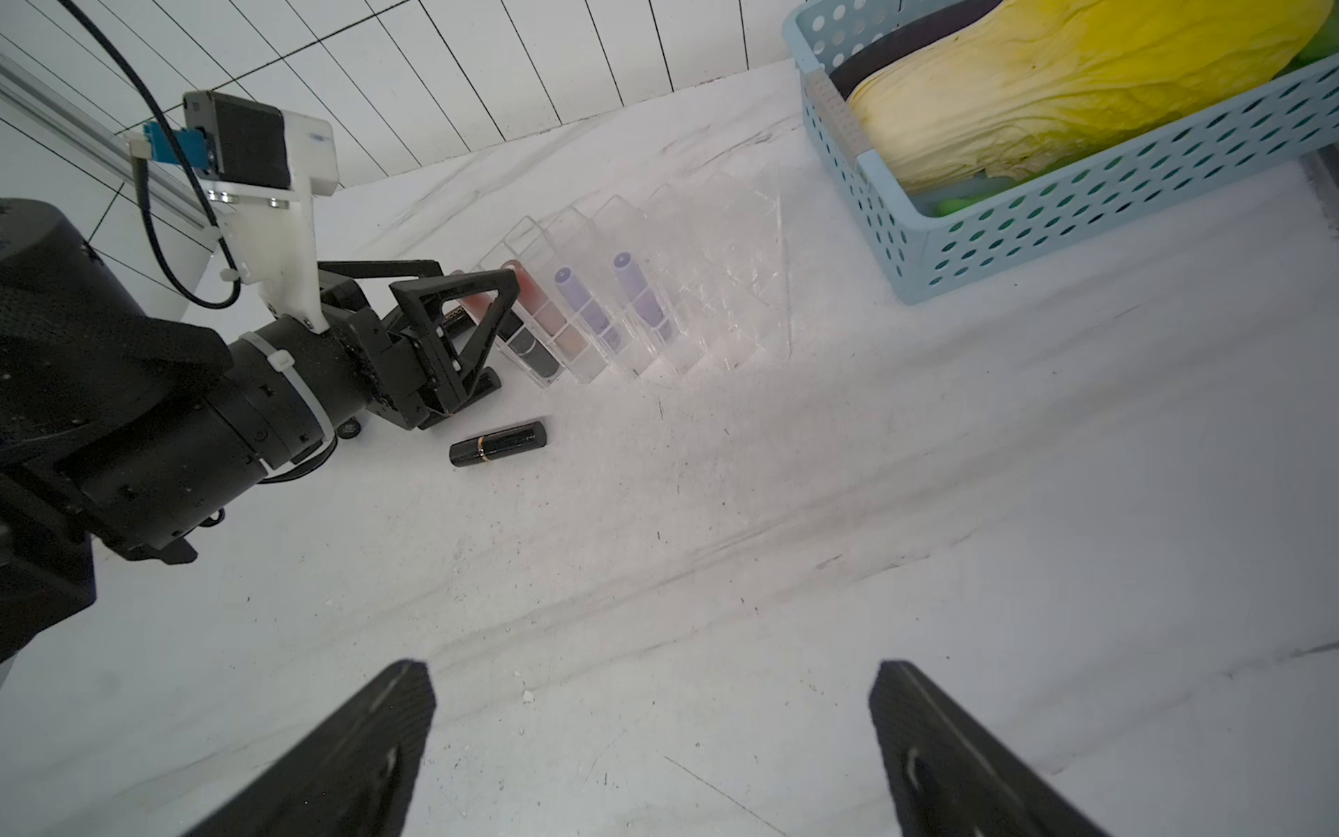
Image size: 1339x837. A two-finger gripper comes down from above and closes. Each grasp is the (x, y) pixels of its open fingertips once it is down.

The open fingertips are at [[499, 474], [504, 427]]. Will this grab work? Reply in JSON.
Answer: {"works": true}

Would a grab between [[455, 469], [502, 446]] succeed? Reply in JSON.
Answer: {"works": false, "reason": "finger_hits_object"}

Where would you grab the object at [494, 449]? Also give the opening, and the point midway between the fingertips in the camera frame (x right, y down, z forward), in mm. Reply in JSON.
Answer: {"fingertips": [[511, 413], [531, 478]], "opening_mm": 61, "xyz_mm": [-104, 19, 377]}

